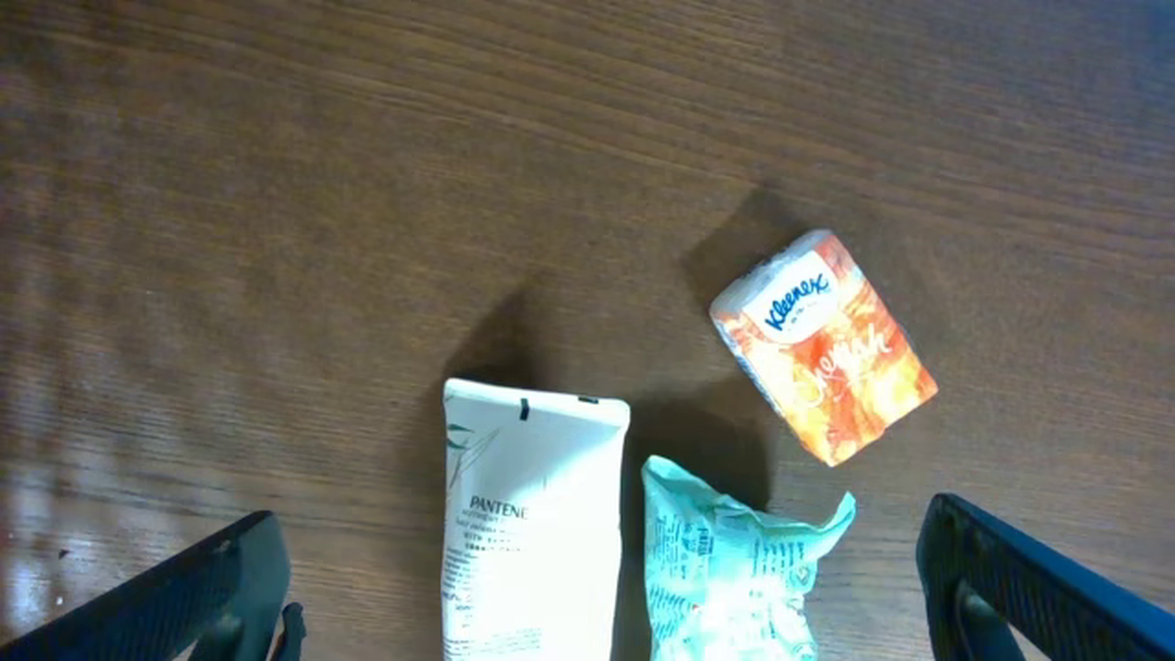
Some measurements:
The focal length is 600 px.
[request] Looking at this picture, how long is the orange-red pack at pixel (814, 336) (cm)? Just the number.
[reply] 8
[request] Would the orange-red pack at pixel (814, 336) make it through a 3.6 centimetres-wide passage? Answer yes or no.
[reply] No
